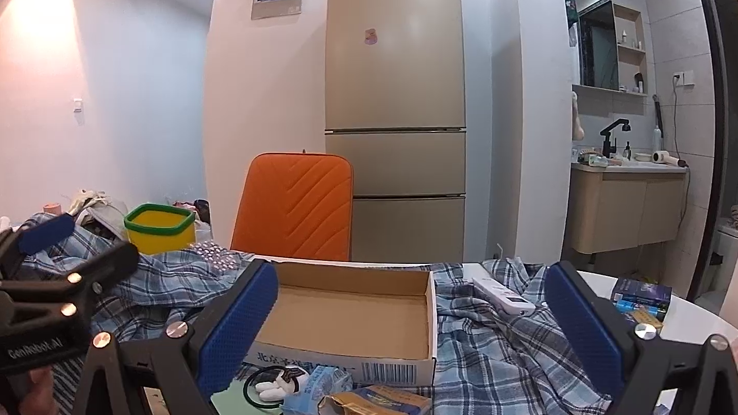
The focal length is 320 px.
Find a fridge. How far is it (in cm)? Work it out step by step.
Pixel: (393, 4)
Edge pixels: (325, 100), (464, 100)
Size in the image = 464 - 325 = 139 px
Real size: about 51.3 cm
Depth = focal length * real size / size in the image = 320 * 51.3 / 139 = 118.1 cm
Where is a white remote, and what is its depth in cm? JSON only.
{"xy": [505, 299], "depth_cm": 35.3}
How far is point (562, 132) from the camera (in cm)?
123.3
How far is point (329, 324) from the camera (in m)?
0.347
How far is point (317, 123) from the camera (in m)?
1.662
